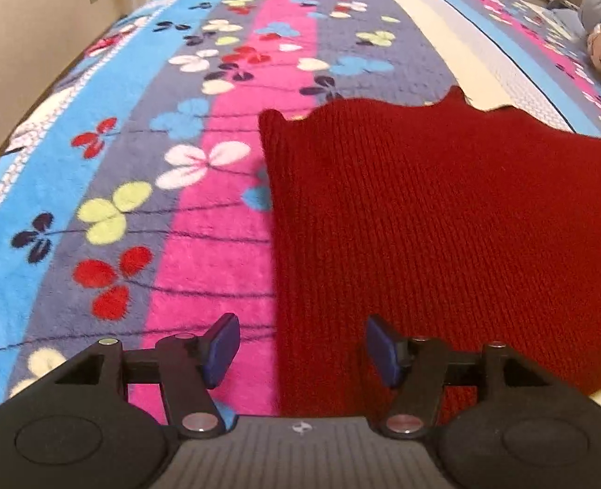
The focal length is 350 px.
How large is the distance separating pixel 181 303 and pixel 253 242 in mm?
67

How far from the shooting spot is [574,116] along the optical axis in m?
0.435

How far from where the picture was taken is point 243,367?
7.69 inches

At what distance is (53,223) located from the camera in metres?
0.243

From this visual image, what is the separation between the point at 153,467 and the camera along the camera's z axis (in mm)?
46

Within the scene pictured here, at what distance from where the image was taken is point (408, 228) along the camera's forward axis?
0.222 meters

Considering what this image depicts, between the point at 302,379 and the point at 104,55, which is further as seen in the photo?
the point at 104,55

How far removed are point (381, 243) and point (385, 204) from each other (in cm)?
3.1

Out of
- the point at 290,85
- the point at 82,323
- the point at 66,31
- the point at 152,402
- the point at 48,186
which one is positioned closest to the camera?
the point at 152,402

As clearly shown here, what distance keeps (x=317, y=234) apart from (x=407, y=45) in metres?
0.457

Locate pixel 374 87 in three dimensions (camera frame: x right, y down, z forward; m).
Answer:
(0.092, -0.193, 0.392)

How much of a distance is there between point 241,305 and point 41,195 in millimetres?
229

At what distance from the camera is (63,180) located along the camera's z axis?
27.2 centimetres

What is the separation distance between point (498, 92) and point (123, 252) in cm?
53.1

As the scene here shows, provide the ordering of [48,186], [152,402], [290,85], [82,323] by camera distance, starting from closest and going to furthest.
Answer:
1. [152,402]
2. [82,323]
3. [48,186]
4. [290,85]

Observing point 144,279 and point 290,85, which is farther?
point 290,85

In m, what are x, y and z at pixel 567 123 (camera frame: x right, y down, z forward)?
(0.431, -0.192, 0.412)

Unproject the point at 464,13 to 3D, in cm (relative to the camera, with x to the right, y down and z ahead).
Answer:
(44.8, -62.8, 71.5)

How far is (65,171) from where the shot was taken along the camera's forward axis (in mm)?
279

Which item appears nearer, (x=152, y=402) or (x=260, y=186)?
(x=152, y=402)

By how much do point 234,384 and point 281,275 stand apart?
73mm

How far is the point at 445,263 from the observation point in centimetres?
21.1

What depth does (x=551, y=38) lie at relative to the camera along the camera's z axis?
2.583ft
